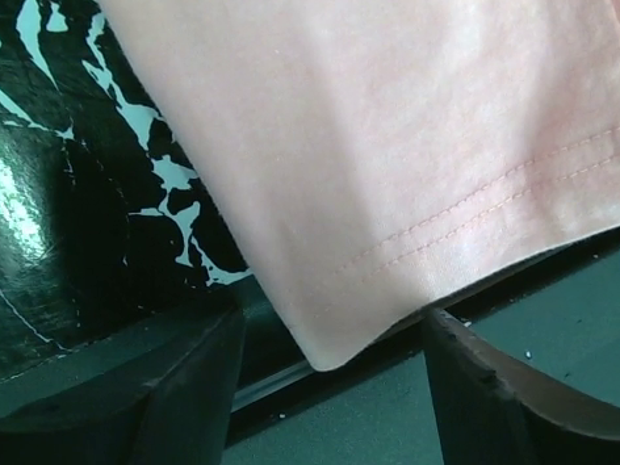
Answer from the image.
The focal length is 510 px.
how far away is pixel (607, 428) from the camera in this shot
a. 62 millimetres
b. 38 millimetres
a
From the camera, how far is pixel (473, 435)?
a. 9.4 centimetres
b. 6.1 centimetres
a
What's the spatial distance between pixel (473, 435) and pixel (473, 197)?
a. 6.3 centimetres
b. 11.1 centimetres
a
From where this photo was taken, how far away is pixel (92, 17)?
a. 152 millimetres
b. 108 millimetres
b
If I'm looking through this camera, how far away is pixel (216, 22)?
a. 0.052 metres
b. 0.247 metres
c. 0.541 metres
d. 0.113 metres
d
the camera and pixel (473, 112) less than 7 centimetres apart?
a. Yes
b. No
b
